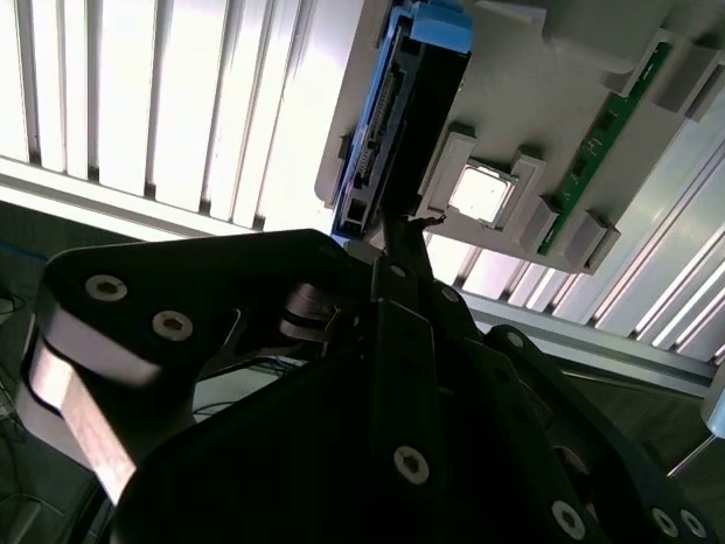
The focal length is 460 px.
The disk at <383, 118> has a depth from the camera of 14.4 cm.
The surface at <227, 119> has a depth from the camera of 29.8 cm.
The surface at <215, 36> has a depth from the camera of 27.1 cm.
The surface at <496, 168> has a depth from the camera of 30.1 cm.
